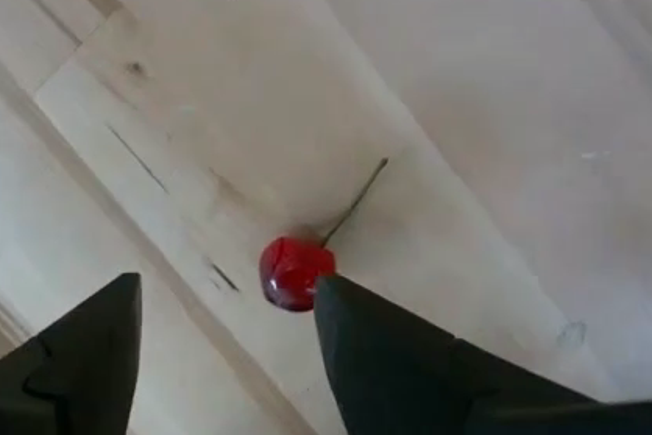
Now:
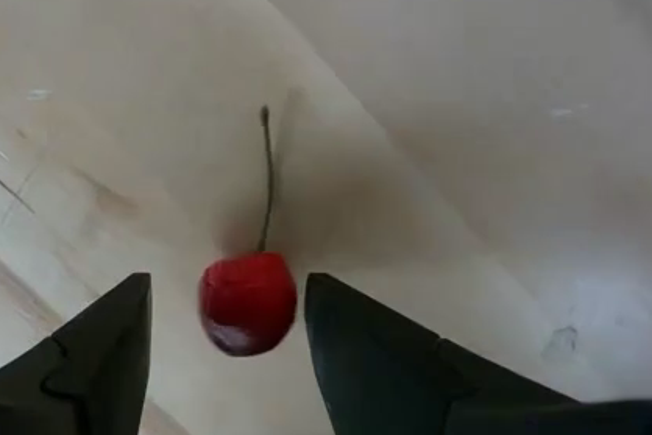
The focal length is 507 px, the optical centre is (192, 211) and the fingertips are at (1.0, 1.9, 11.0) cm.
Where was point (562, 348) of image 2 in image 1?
[572, 337]
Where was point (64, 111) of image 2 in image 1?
[204, 124]
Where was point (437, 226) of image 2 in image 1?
[482, 239]
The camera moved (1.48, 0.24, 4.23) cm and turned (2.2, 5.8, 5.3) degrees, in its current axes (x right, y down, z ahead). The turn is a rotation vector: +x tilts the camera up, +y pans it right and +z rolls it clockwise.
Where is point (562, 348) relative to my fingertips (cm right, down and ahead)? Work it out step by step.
In image 1: (572, 337)
Lens distortion: small
Corrected for the turn = (572, 337) rotated by (-2.2, -5.8, -5.3) degrees = (510, 317)
Shift in x = 510 - 562 = -52 px
Pixels from centre = 510 - 192 = 318 px
Depth = (focal length × move right - pixels from centre × move ahead) / shift = (507 × 1.48 - 318 × 4.23) / (-52) = (750.36 - 1345.14) / (-52) = -594.78 / (-52) = 11.4 cm
Right of the camera = (x - centre x) × depth / focal length = (562 - 192) × 11.4 / 507 = 8.3 cm
Down from the camera = (y - centre y) × depth / focal length = (348 - 211) × 11.4 / 507 = 3.1 cm
Offset = (right, down, depth) - fingertips = (8.3, 3.1, 11.4) - (1.0, 1.9, 11.0) = (7.3, 1.2, 0.4) cm
Between the fingers? no
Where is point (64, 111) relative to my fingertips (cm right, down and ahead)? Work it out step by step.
In image 1: (204, 124)
Lens distortion: small
Corrected for the turn = (204, 124) rotated by (-2.2, -5.8, -5.3) degrees = (146, 145)
Shift in x = 146 - 64 = 82 px
Pixels from centre = 146 - 192 = -46 px
Depth = (focal length × move right - pixels from centre × move ahead) / shift = (507 × 1.48 - (-46) × 4.23) / 82 = (750.36 - (-194.58)) / 82 = 944.94 / 82 = 11.5 cm
Right of the camera = (x - centre x) × depth / focal length = (64 - 192) × 11.5 / 507 = -2.9 cm
Down from the camera = (y - centre y) × depth / focal length = (111 - 211) × 11.5 / 507 = -2.3 cm
Offset = (right, down, depth) - fingertips = (-2.9, -2.3, 11.5) - (1.0, 1.9, 11.0) = (-3.9, -4.2, 0.5) cm
Between the fingers? no
